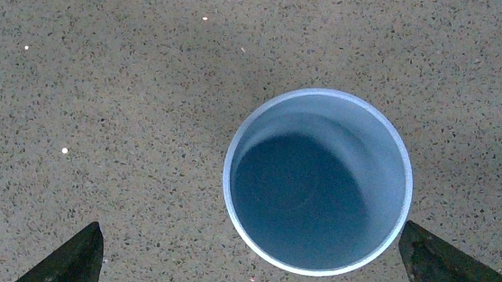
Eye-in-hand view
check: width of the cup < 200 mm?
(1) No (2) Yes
(2) Yes
